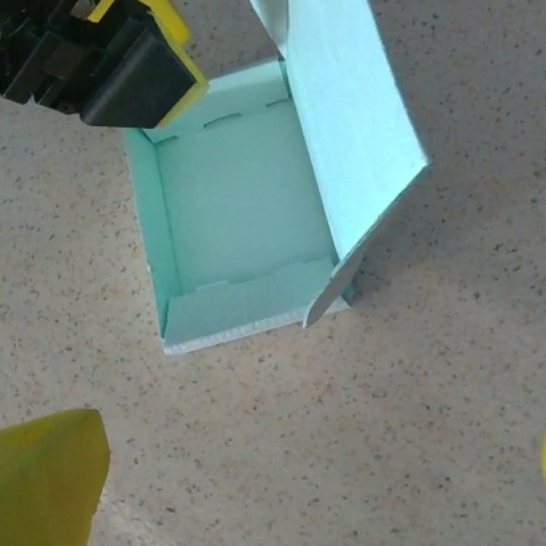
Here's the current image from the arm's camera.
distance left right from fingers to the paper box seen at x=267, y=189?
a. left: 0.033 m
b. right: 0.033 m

a.

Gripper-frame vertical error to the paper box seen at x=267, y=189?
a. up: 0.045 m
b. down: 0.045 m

b.

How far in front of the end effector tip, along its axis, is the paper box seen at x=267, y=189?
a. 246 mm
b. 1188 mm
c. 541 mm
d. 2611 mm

a.

